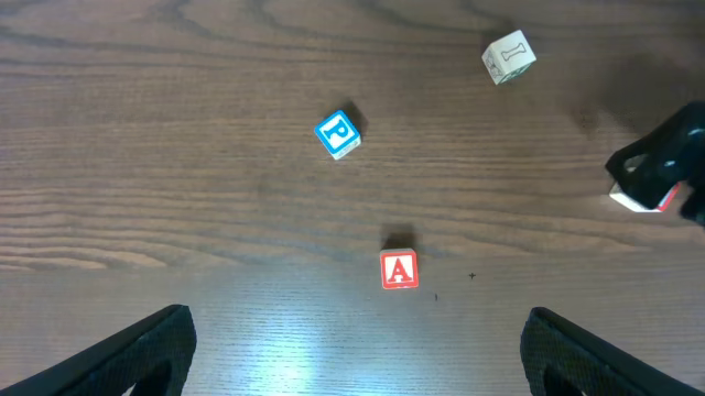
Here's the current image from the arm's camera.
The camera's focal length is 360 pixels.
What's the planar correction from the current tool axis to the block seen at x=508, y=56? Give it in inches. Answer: right by 5.1 inches, up by 1.9 inches
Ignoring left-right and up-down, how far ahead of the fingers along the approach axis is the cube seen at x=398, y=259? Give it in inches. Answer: 6.9 inches
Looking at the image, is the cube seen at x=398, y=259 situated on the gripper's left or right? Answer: right
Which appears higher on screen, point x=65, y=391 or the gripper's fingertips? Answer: the gripper's fingertips
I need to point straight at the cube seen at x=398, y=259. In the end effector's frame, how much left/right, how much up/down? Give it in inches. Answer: right by 1.4 inches, down by 4.1 inches
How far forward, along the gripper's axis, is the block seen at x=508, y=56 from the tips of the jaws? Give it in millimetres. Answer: 253 millimetres
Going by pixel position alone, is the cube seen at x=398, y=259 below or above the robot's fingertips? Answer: above
